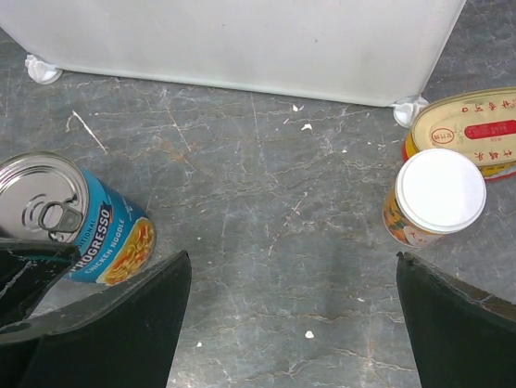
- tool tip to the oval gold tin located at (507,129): 27 cm
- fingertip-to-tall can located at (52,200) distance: 20 cm
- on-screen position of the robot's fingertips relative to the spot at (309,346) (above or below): Above
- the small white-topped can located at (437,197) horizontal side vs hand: Right
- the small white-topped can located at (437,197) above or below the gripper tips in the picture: Above
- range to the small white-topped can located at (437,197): 27 cm
